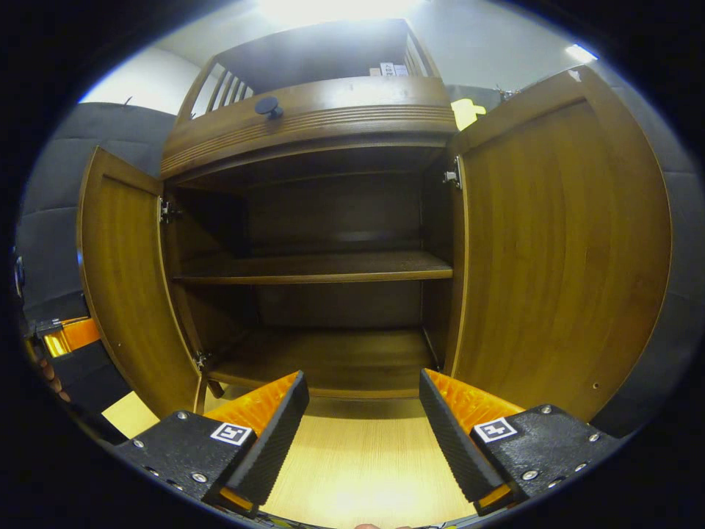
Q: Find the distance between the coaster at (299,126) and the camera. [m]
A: not visible
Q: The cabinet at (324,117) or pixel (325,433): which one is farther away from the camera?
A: pixel (325,433)
